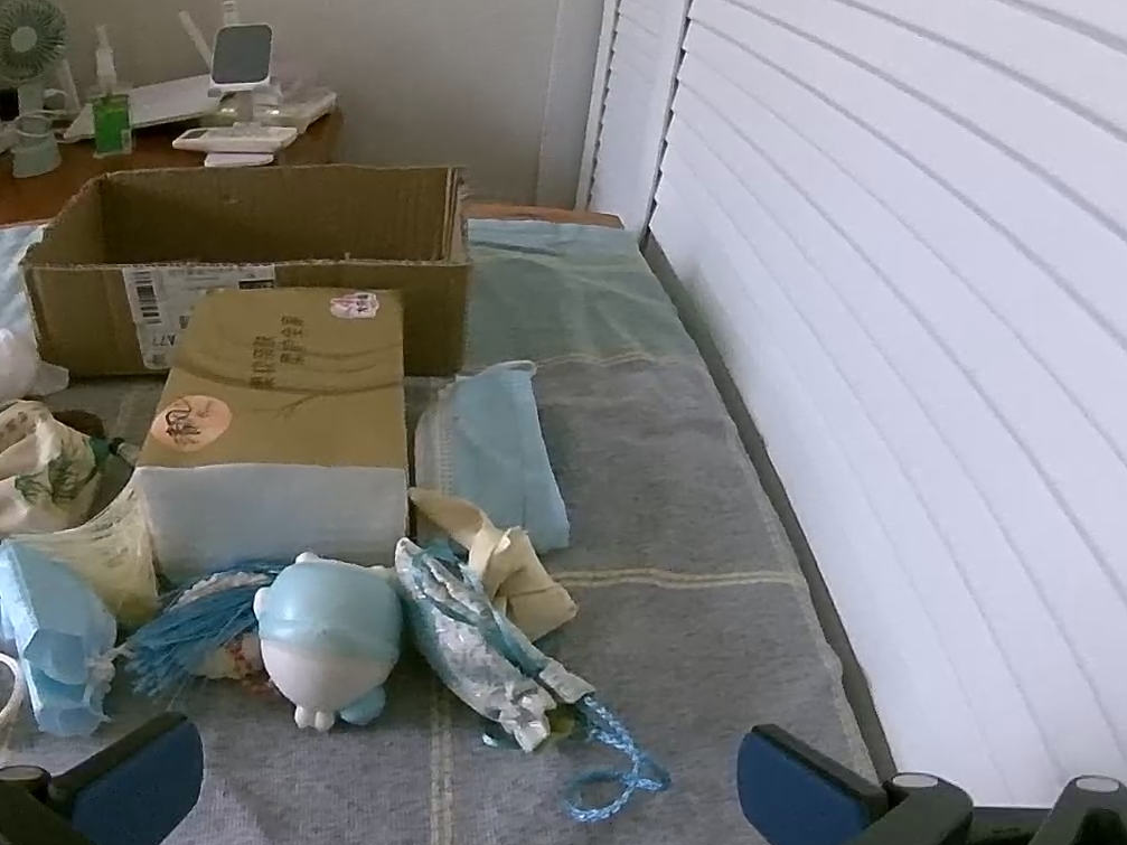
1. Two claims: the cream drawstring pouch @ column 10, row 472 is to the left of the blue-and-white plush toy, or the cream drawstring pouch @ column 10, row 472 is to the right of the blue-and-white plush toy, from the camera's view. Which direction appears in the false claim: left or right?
right
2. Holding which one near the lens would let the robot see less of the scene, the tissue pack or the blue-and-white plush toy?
the tissue pack
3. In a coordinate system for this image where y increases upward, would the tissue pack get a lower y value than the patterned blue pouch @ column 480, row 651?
no
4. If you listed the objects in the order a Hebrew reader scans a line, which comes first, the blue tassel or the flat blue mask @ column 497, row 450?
the flat blue mask
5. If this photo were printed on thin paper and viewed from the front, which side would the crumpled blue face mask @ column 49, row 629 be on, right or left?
left
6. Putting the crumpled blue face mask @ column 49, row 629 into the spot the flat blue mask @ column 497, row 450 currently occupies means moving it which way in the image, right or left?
right
